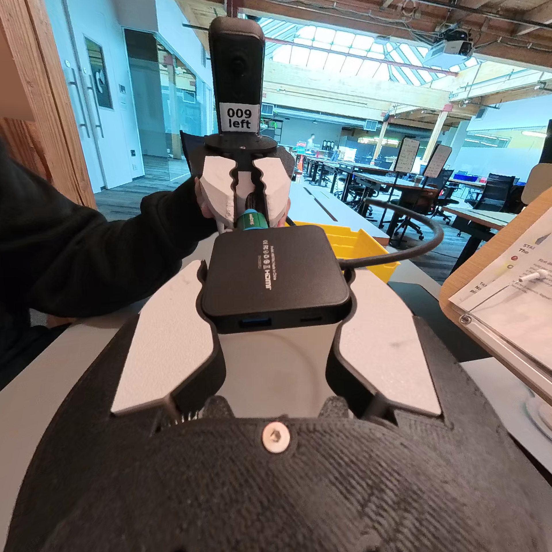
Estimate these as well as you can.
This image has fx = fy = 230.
Q: How much distance separates the camera from the spot at column 527, row 32?
A: 3823 mm
Q: Give the 3D distance separating the spot at column 527, row 32 and the yellow bin at column 352, row 250.
A: 6423 mm
Q: Please compare the yellow bin at column 352, row 250 and the spot at column 143, row 120 and say which is nearer to the camera.
A: the yellow bin at column 352, row 250
Q: How far back from the lens is the black switch at column 276, row 268?
A: 105 mm
Q: I want the one farther from the camera, the spot at column 249, row 28 or the spot at column 504, row 311.
A: the spot at column 504, row 311
Q: Judge whether the spot at column 501, row 366 lies more than 850 mm away from the camera. True or false?
A: false
